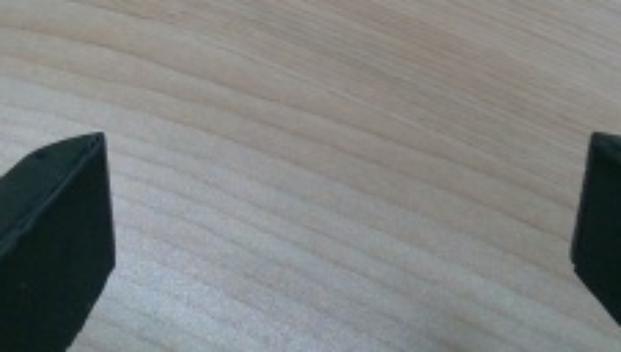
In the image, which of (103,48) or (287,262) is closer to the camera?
(287,262)

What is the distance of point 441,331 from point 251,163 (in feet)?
0.189

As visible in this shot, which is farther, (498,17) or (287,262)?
(498,17)

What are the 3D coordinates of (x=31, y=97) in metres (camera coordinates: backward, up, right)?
(-0.151, 0.020, -0.072)

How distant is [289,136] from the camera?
151mm

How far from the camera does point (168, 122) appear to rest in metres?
0.150

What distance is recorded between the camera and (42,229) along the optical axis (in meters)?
0.072

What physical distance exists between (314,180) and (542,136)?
0.201 ft

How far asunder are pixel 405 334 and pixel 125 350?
0.058m

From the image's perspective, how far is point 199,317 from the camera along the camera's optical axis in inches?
5.03

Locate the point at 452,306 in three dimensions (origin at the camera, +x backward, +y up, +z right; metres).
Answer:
(-0.133, -0.028, 0.030)

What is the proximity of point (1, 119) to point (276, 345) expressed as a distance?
0.290 feet

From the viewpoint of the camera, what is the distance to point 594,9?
180mm

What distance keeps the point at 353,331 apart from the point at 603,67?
10.5cm

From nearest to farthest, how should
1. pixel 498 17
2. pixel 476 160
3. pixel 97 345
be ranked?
pixel 97 345 → pixel 476 160 → pixel 498 17

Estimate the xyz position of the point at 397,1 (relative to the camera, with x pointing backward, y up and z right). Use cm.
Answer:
(-17.5, 5.2, 2.6)

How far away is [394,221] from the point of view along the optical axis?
14.1cm

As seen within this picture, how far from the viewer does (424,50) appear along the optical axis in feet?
0.547

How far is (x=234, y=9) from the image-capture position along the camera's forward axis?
6.67 inches

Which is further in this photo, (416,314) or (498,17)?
(498,17)

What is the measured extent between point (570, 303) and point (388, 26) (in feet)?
0.284

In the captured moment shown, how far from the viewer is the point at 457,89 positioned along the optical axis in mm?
161

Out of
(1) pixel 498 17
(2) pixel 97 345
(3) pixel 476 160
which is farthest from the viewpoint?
(1) pixel 498 17
